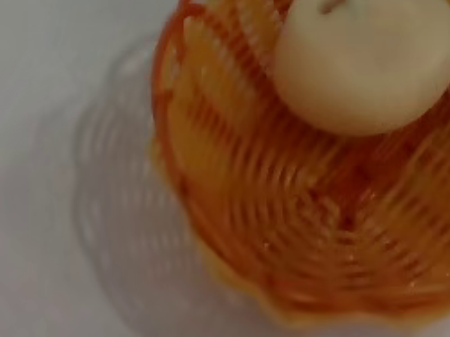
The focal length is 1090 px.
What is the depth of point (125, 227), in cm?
29.8
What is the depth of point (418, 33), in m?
0.320
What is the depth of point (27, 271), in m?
0.280
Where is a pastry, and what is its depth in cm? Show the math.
Pixel: (366, 45)
Edge pixels: (289, 5), (439, 99)
Size in the image = sqrt((439 - 289)**2 + (99 - 5)**2) = 177 px
True size ~ 5.2 cm
Distance from the camera = focal length * true size / size in the image = 1090 * 5.2 / 177 = 32.0 cm
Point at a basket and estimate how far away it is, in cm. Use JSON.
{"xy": [393, 247], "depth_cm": 30.4}
